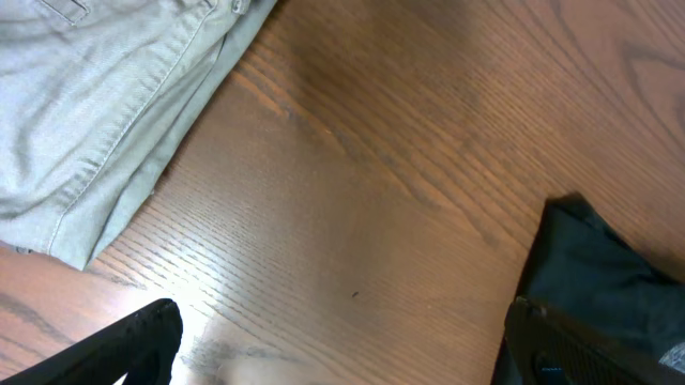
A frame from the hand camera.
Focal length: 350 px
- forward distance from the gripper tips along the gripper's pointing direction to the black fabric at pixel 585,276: 22.3 centimeters
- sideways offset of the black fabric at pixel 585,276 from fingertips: 25.9 centimeters to the right
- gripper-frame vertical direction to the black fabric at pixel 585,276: down
